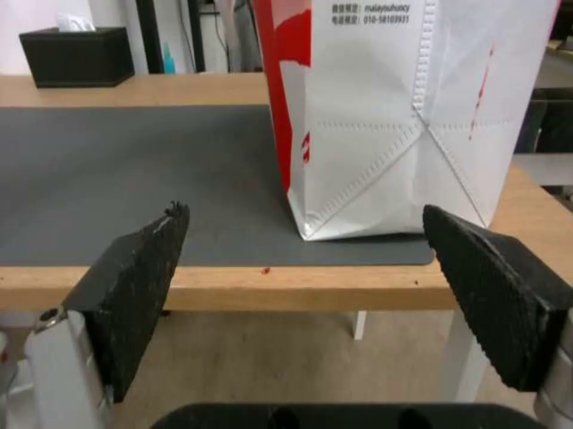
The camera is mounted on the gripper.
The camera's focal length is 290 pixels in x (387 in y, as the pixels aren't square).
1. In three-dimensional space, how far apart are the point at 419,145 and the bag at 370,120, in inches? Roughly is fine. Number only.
2
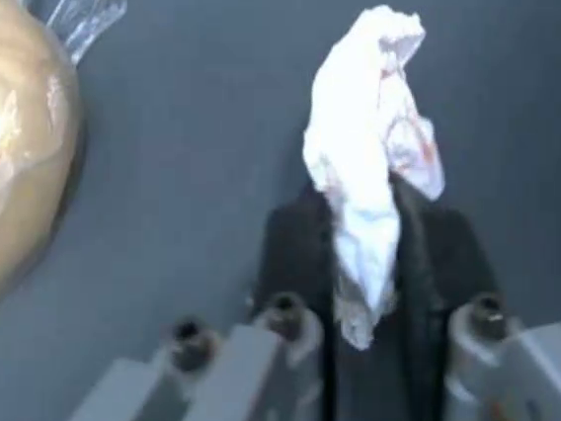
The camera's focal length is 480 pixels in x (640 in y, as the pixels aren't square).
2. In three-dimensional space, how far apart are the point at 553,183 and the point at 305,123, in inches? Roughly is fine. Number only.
3
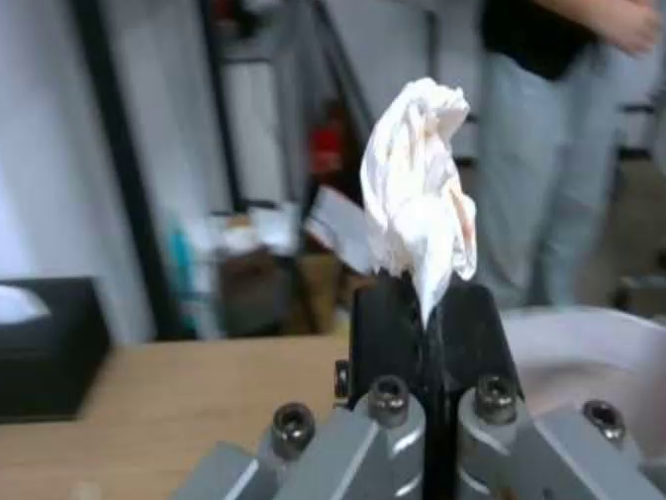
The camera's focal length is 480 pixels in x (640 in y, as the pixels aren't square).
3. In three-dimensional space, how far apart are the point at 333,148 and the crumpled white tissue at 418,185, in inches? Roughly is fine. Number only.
101
